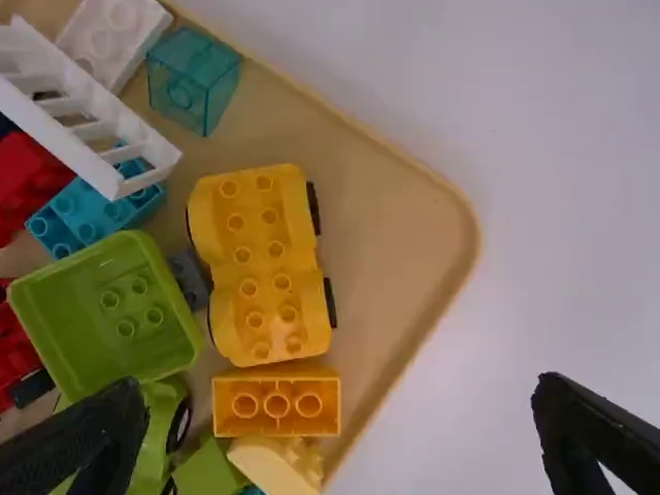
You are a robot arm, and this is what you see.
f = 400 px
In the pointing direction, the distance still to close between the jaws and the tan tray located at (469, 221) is 0.133 meters.
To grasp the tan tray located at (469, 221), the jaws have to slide right.
